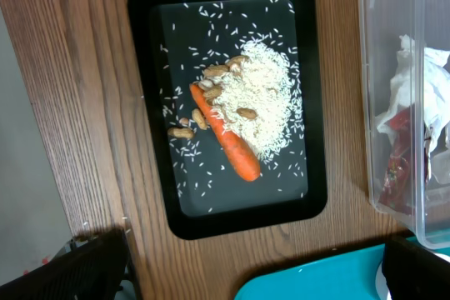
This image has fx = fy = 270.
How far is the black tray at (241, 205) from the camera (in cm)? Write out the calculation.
Physical span ≈ 20.5 cm
Opposite edges: (149, 120), (321, 107)
Apparent span = √((321 − 149)² + (120 − 107)²) = 172 px
Depth = focal length × physical span / apparent span = 270 × 20.5 / 172 = 32.2 cm
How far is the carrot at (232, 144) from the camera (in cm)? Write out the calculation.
Physical span ≈ 12.6 cm
Opposite edges: (195, 84), (255, 179)
Apparent span = √((255 − 195)² + (179 − 84)²) = 112 px
Depth = focal length × physical span / apparent span = 270 × 12.6 / 112 = 30.4 cm
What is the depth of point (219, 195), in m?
0.338
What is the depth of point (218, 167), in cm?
32.9
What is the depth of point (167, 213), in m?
0.326
